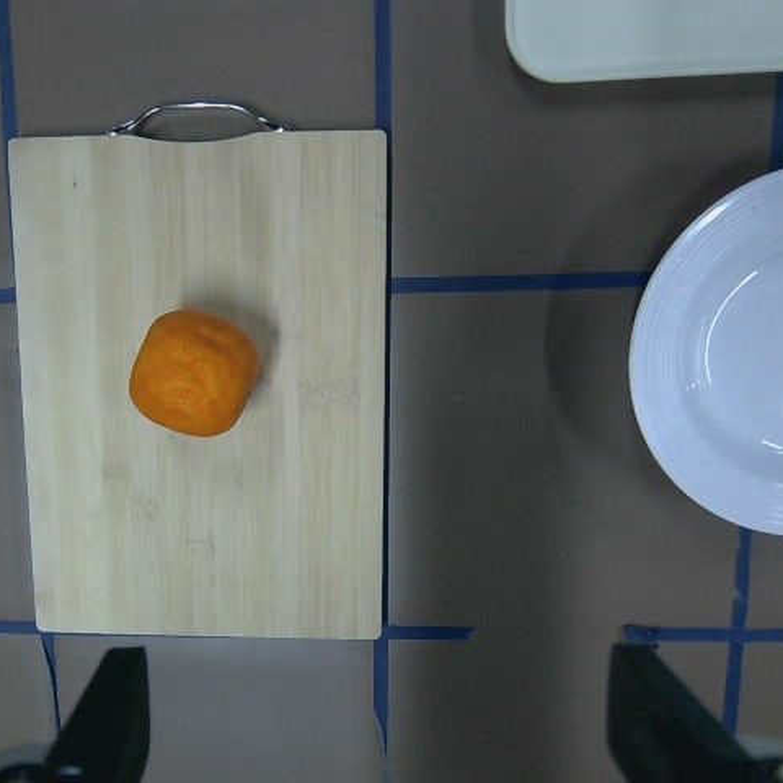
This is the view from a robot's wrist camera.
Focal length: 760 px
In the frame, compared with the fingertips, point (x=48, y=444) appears higher.
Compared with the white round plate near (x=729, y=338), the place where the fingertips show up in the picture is lower.
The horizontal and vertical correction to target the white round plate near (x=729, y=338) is 0.251 m right and 0.056 m up.
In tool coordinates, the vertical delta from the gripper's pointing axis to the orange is 0.044 m up.
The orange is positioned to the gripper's left.
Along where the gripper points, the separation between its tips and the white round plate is 0.333 m.
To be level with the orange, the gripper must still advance 0.258 m.
